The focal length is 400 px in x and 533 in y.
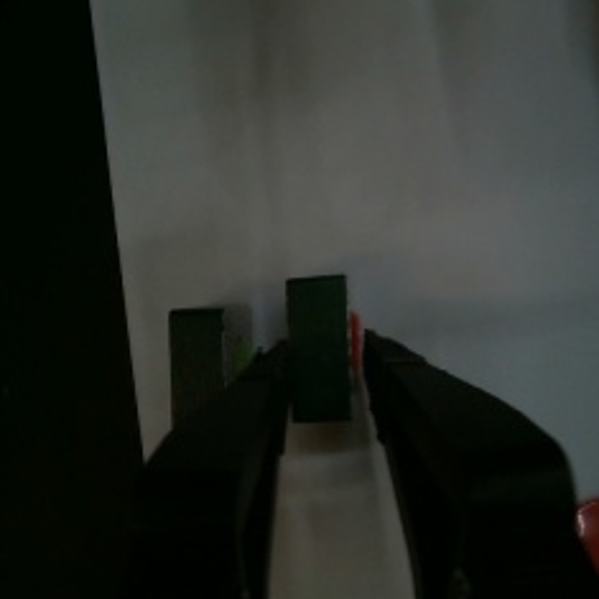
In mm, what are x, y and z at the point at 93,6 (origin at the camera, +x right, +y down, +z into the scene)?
(-93, -99, 183)

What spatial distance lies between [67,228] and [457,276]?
0.569 ft

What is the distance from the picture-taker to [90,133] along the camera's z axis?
18.3cm

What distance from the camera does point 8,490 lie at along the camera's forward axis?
0.624 feet

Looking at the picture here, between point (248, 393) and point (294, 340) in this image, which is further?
point (294, 340)

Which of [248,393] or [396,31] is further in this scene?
[396,31]

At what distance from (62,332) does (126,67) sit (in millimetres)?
95

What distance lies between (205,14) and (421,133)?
101 mm

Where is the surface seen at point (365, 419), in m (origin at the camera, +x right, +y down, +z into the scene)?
(0.028, 0.037, 0.165)

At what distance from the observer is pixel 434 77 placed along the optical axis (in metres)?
0.162

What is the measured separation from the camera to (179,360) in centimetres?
14.1

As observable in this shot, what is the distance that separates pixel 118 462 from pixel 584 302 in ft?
0.672

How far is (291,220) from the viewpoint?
170 mm

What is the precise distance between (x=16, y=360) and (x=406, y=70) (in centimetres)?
20.2

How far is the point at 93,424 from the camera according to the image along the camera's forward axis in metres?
0.183

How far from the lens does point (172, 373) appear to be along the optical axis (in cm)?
14.2

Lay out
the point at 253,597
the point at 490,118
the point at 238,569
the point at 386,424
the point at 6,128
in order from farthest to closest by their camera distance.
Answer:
the point at 6,128, the point at 490,118, the point at 386,424, the point at 253,597, the point at 238,569

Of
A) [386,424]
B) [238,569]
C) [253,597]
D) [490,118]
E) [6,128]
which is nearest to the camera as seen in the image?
[238,569]

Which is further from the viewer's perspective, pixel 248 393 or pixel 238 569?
pixel 248 393

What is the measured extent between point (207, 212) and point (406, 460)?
0.113 metres

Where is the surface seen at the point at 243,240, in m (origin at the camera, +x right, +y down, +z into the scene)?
(-0.024, -0.019, 0.173)

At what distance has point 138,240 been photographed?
0.180 metres

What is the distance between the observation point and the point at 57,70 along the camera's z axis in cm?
18.5
